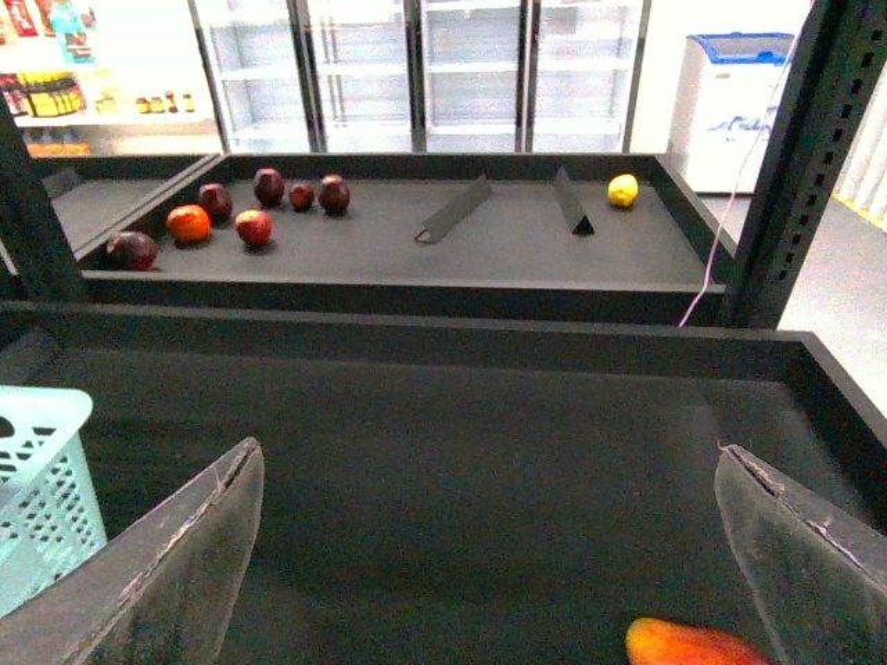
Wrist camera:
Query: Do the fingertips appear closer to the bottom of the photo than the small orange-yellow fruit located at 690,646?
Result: No.
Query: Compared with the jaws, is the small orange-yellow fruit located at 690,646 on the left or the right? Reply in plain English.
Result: The answer is right.
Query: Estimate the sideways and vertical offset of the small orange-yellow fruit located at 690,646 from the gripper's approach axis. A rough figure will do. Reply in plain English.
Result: Go 187 millimeters right and 356 millimeters down.
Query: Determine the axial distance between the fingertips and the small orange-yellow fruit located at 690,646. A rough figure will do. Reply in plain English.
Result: Around 176 millimeters to go.
